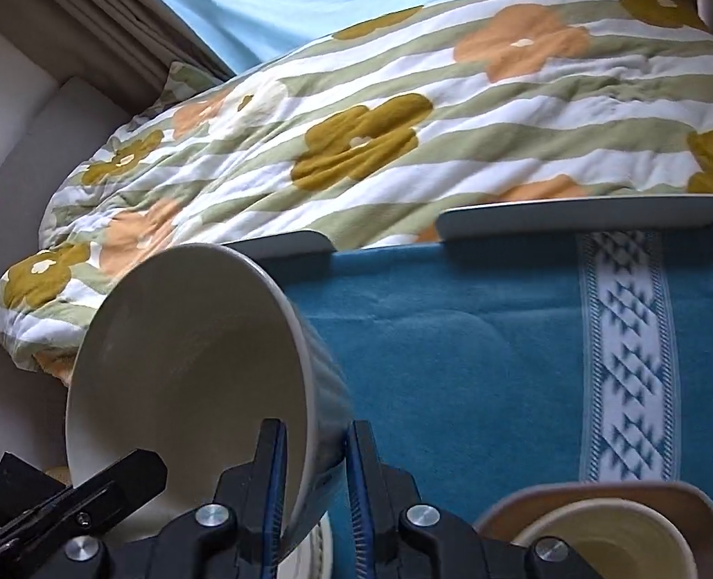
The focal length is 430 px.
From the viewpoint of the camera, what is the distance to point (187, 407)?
16.4 centimetres

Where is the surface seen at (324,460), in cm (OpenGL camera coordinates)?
(-0.7, -4.2, -9.9)

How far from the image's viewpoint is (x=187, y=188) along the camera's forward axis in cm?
98.2

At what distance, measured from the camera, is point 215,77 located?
1.48 m

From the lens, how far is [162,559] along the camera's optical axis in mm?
57

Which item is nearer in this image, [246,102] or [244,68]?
[246,102]

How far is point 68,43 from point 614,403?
74.08 inches

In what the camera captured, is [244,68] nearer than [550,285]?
No

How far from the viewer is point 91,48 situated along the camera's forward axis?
121.6cm

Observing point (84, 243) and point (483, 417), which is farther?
point (84, 243)

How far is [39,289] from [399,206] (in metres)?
0.90

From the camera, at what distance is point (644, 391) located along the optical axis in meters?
0.23

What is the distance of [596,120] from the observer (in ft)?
1.85

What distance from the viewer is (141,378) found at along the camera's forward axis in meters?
0.15

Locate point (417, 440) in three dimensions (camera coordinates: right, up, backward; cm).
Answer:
(4.4, -10.4, -28.1)

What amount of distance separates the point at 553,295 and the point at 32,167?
1.57 metres

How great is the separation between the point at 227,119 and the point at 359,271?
88.1 centimetres

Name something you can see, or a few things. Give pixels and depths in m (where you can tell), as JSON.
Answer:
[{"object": "beige lobed dish", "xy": [617, 553]}, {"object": "striped floral quilt", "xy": [449, 131], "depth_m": 0.666}]
